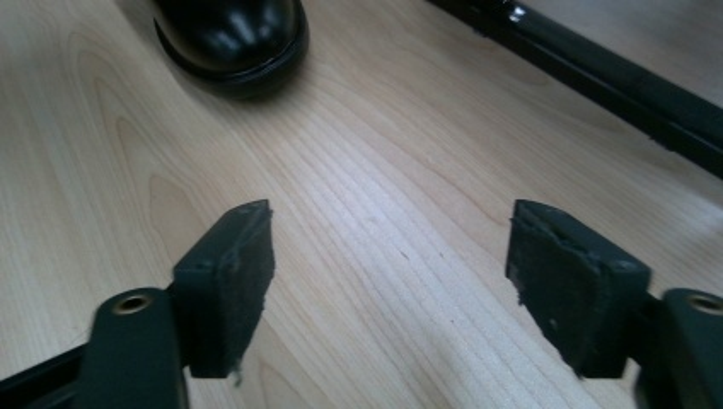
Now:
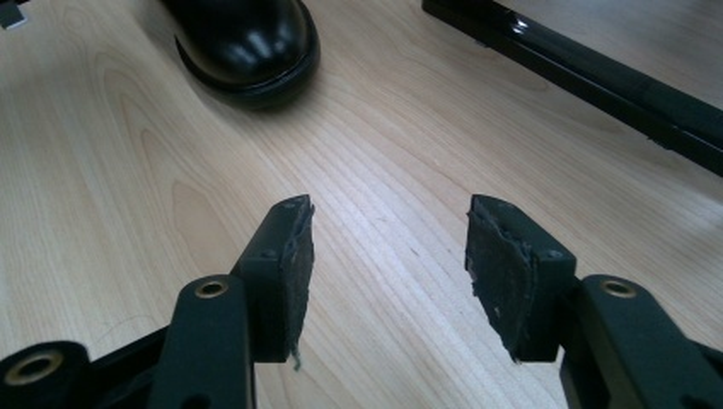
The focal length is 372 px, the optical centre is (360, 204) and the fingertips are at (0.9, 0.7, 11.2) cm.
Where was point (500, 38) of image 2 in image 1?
[498, 27]
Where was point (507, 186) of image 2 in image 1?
[503, 186]
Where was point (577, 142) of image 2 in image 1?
[576, 140]
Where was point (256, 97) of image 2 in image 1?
[240, 86]
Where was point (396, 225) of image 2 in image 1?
[386, 226]
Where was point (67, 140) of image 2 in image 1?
[36, 127]
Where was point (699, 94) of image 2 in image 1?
[704, 93]
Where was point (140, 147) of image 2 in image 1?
[116, 136]
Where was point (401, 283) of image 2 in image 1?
[390, 288]
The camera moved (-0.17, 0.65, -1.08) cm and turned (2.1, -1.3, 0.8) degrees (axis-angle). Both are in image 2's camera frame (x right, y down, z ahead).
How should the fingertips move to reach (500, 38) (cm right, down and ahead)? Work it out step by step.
In image 1: (498, 27)
Lens distortion: small
With the camera's turn undone = (498, 27) rotated by (-2.1, 1.3, -0.8) degrees = (503, 40)
Disparity in x = 503 − 500 = 3 px, too small to triangulate
Estimated depth ≈ 25.3 cm
Right of the camera = (x − centre x) × depth / focal length = (500 − 360) × 25.3 / 372 = 9.5 cm
Down from the camera = (y − centre y) × depth / focal length = (38 − 204) × 25.3 / 372 = -11.3 cm
From the fingertips = (right, down, depth) − fingertips = (9.5, -11.3, 25.3) − (0.9, 0.7, 11.2) = (8.6, -12.0, 14.1) cm
If I closed now, would that point be between the fingertips? no
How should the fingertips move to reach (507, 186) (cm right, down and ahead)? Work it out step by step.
In image 1: (503, 186)
Lens distortion: small
With the camera's turn undone = (503, 186) rotated by (-2.1, 1.3, -0.8) degrees = (512, 197)
Disparity in y = 197 − 186 = 11 px
Pixels from centre = 197 − 204 = -7 px
Depth = (focal length × move down − pixels from centre × move ahead) / disparity = (372 × 0.65 − (-7) × (-1.08)) / 11 = (241.8 − 7.56) / 11 = 234.24 / 11 = 21.3 cm
Right of the camera = (x − centre x) × depth / focal length = (507 − 360) × 21.3 / 372 = 8.4 cm
Down from the camera = (y − centre y) × depth / focal length = (186 − 204) × 21.3 / 372 = -1.0 cm
From the fingertips = (right, down, depth) − fingertips = (8.4, -1.0, 21.3) − (0.9, 0.7, 11.2) = (7.5, -1.7, 10.1) cm
If I closed now, would that point be between the fingertips? no
